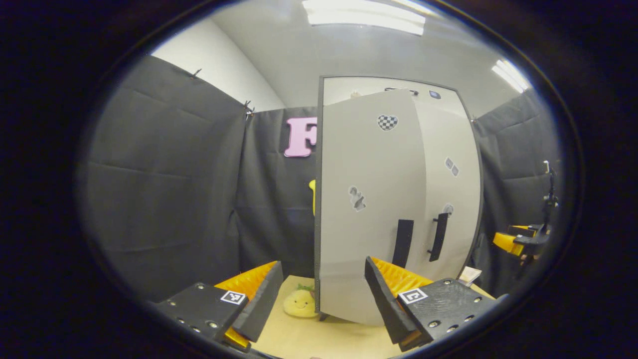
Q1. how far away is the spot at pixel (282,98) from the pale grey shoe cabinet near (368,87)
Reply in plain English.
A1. Roughly 108.8 in in a straight line.

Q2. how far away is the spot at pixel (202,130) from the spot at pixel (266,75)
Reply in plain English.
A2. Roughly 77.9 in in a straight line.

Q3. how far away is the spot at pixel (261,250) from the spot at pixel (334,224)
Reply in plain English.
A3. Roughly 33.2 in in a straight line.

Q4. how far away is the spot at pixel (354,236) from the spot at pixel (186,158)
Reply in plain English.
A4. Roughly 34.7 in in a straight line.

